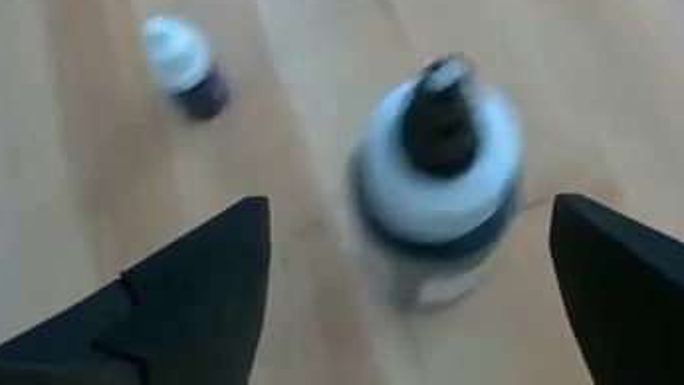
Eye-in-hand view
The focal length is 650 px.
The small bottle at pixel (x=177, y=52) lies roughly 10.9 cm from the fingertips.
